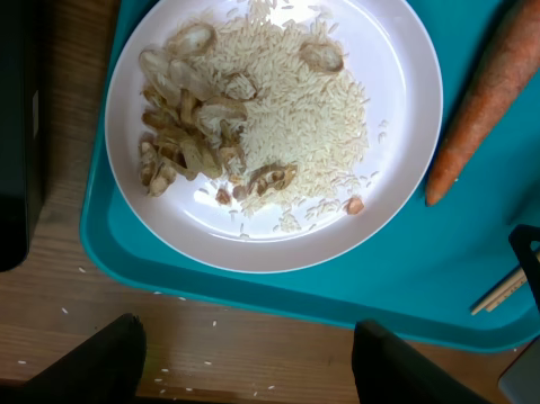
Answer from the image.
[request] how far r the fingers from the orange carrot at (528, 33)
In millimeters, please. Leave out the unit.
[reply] 203
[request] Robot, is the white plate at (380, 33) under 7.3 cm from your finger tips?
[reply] nope
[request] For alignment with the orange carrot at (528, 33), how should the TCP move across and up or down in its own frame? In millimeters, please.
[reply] 139 to the right, 69 up
